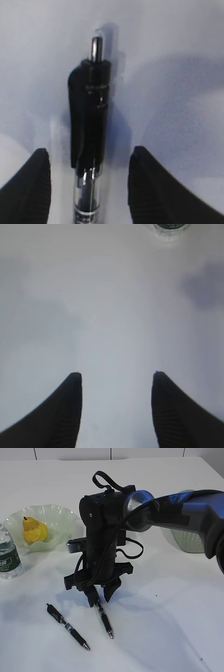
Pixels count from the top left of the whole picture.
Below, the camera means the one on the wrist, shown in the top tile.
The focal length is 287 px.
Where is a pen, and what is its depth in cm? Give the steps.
Position in the image: (90, 142)
Edges: (70, 139), (105, 141)
Size in the image = √((105 − 70)² + (141 − 139)²) = 35 px
Actual size ≈ 1.4 cm
Depth = focal length × actual size ÷ size in the image = 287 × 1.4 ÷ 35 = 11.5 cm
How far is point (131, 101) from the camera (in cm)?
11.6
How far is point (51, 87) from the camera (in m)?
0.117
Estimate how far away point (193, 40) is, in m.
0.105
